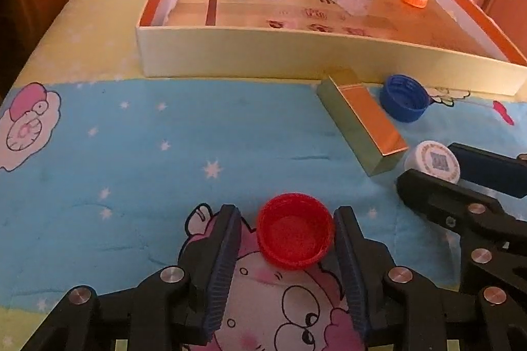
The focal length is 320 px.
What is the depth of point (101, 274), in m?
0.099
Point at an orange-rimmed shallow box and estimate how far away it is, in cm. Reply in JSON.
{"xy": [196, 29], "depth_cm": 15.0}
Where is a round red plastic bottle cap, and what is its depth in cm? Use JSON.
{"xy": [296, 228], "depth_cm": 12.8}
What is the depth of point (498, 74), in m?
0.213
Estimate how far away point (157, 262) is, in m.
0.108
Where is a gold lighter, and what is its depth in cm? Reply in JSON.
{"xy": [359, 117], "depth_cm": 15.6}
